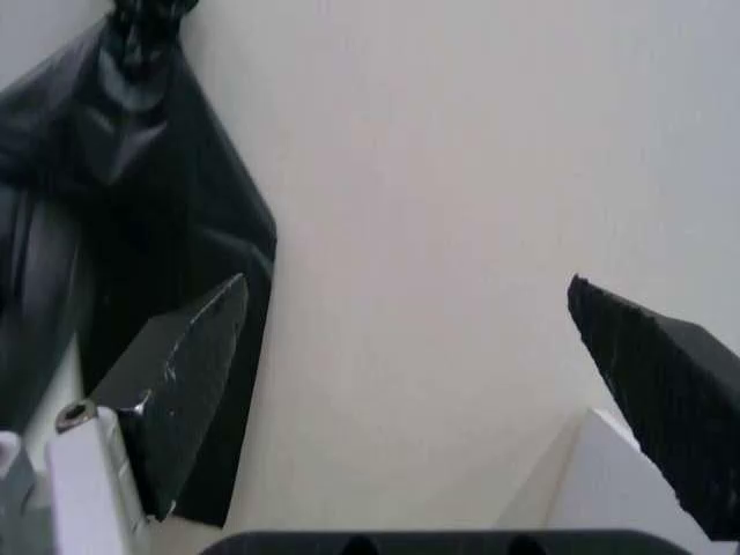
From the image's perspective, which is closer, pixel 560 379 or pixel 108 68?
pixel 108 68

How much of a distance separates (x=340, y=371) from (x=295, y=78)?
0.23 metres

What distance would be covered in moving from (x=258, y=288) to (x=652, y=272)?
0.45 m

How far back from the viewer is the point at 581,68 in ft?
1.32

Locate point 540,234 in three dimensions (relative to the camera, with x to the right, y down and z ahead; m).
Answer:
(0.198, -0.039, 0.421)

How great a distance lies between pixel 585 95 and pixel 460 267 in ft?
0.64

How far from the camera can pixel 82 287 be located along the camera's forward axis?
1.178 feet

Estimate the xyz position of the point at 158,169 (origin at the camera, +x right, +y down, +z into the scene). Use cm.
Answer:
(-19.4, -7.8, 35.4)

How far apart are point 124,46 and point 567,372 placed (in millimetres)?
528

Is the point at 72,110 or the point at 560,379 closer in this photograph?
the point at 72,110

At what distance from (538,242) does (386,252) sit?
173mm

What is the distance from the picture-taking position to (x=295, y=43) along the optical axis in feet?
1.22

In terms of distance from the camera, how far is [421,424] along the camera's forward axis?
43.6cm

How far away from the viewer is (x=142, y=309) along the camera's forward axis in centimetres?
36.9

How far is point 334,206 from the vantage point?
15.55 inches

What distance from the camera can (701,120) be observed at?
1.386 ft

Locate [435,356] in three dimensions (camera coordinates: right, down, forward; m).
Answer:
(0.080, 0.065, 0.427)

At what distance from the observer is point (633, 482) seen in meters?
0.37

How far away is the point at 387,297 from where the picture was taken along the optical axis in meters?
0.41

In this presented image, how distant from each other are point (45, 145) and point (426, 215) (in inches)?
14.39
